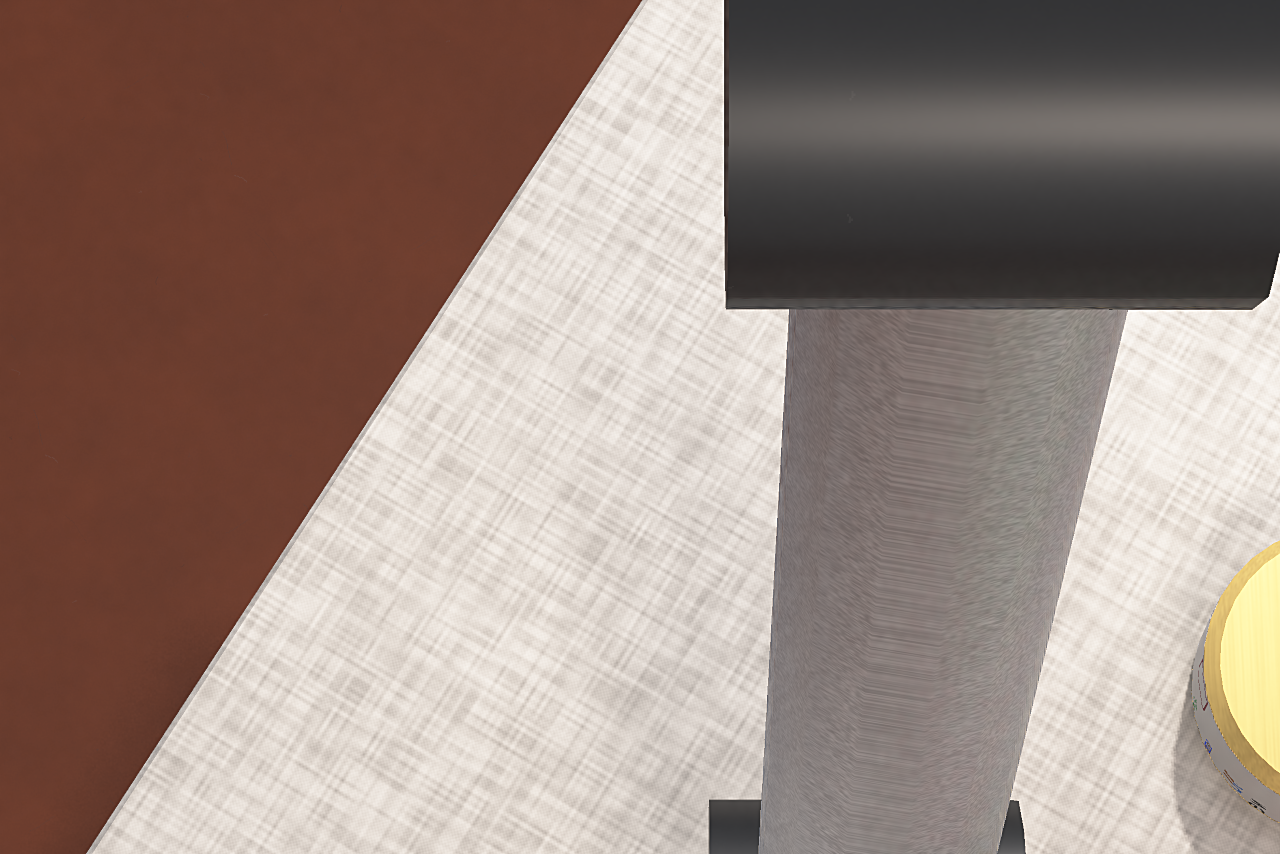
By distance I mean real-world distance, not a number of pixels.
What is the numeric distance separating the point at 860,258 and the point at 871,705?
0.685ft

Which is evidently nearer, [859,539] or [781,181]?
[781,181]

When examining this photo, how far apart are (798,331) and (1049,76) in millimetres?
109

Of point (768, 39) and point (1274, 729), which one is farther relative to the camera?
point (1274, 729)

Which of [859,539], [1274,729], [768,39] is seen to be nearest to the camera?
[768,39]

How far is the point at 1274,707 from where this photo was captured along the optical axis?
105.0cm

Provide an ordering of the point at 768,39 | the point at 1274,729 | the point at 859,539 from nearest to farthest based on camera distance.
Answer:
the point at 768,39 < the point at 859,539 < the point at 1274,729

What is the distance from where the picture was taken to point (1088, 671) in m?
1.090

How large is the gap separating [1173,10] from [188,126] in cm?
149.8

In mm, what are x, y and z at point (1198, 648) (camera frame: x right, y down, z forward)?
(159, 63, 1081)

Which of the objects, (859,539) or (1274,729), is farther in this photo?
(1274,729)

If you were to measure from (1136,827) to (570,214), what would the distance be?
0.248 m

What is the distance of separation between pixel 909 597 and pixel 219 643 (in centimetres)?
124.7

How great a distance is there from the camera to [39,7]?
200.8 cm

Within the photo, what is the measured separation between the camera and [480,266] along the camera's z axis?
1.131 metres

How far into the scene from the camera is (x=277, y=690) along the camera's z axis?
109.1 centimetres

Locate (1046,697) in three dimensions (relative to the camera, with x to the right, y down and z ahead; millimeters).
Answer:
(117, 78, 1088)

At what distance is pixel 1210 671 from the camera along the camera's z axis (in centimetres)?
105.6

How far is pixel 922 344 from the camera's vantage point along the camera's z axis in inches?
23.08

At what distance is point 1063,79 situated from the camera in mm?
525

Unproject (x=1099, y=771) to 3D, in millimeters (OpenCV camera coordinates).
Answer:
(131, 98, 1081)

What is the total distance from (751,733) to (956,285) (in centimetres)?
55.0

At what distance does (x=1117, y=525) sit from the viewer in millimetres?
1104
